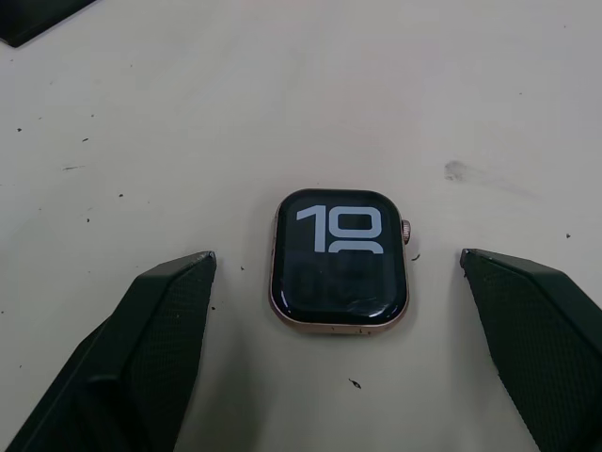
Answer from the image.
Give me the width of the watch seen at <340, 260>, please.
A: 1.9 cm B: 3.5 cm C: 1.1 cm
B

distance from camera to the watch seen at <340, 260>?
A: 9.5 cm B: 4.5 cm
A

